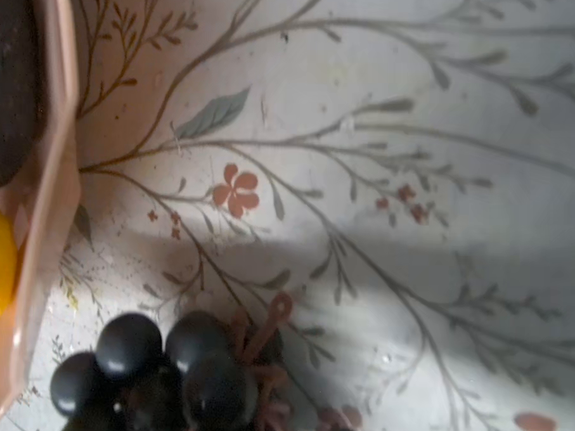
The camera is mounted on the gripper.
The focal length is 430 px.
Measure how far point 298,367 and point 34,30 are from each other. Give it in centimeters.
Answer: Estimated: 12.6 cm.
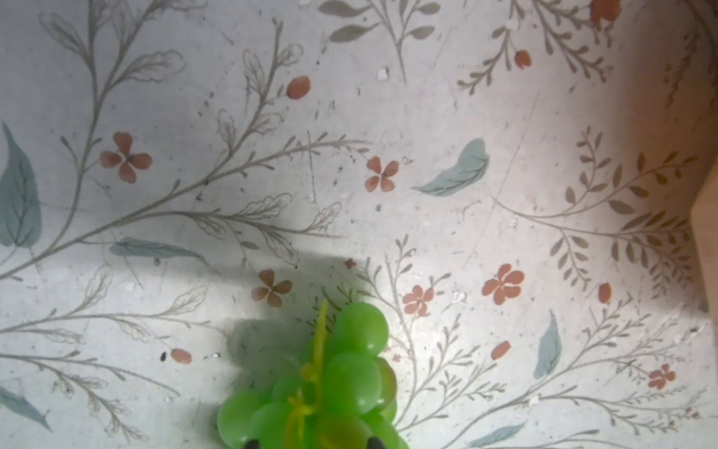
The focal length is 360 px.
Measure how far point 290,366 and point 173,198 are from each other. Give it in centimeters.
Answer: Estimated: 7.4 cm.
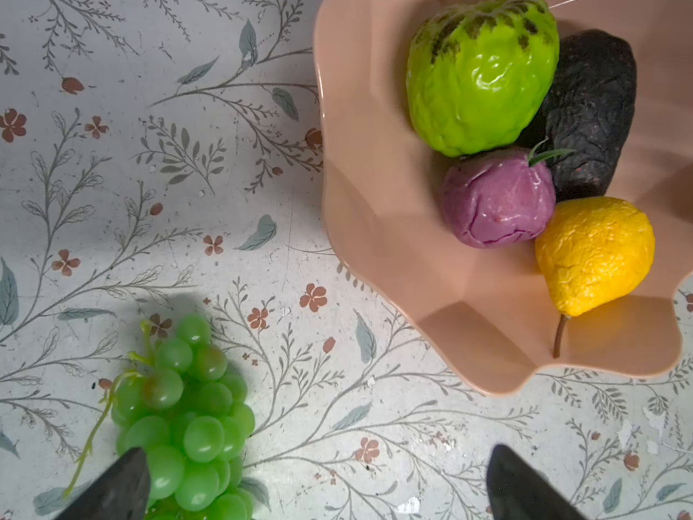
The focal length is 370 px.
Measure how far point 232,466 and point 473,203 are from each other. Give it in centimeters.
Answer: Estimated: 18.3 cm.
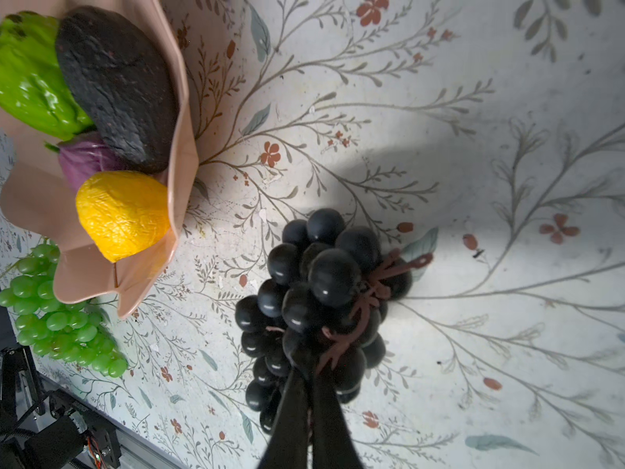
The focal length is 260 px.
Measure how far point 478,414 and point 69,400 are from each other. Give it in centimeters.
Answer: Estimated: 62.3 cm.
